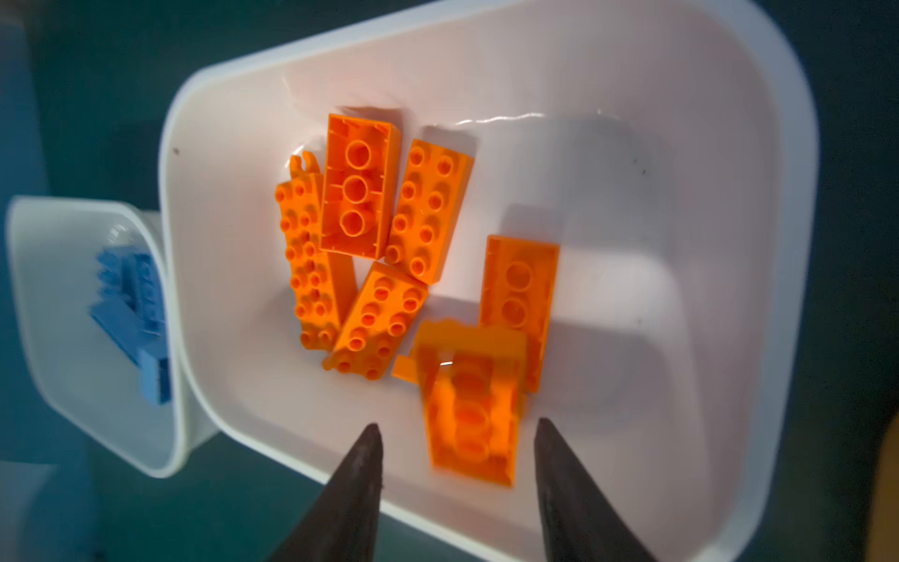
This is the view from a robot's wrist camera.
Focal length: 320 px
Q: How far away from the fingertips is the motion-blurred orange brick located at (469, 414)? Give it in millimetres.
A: About 28 mm from the motion-blurred orange brick located at (469, 414).
